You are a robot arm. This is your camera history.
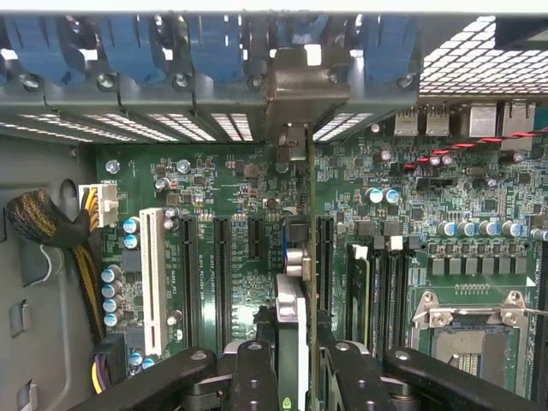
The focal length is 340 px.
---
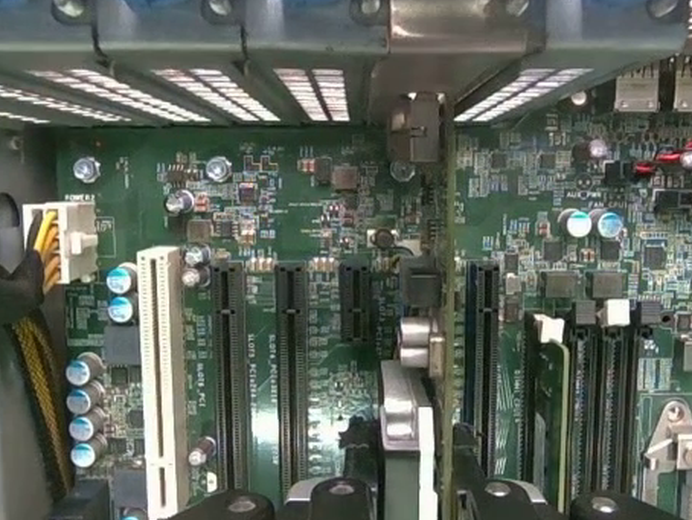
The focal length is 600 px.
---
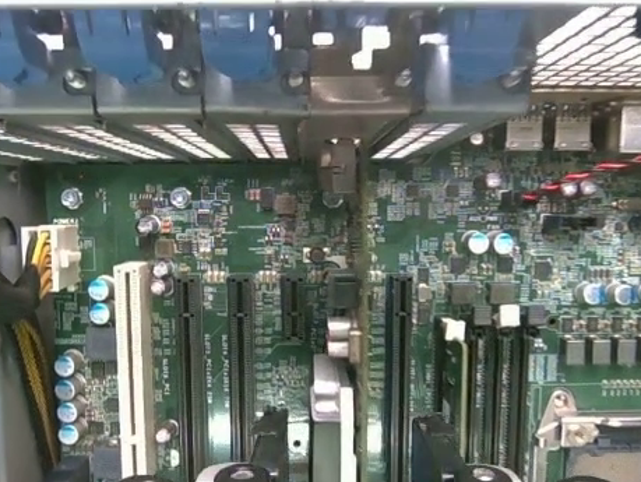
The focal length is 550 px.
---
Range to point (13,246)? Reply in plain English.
It's 19.9 cm away.
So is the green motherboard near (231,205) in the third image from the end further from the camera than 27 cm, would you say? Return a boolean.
false
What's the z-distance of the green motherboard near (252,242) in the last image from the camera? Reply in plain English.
Maybe 21.4 cm.
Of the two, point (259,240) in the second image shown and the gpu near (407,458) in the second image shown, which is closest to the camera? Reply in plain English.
The gpu near (407,458) in the second image shown, I think.
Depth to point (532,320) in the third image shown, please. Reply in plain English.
The camera is 19.9 cm from point (532,320) in the third image shown.
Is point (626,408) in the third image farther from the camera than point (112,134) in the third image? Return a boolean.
true
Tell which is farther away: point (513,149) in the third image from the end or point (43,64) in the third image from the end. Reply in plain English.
Point (513,149) in the third image from the end, by depth.
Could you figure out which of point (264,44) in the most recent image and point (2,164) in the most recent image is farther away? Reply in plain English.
Probably point (2,164) in the most recent image.
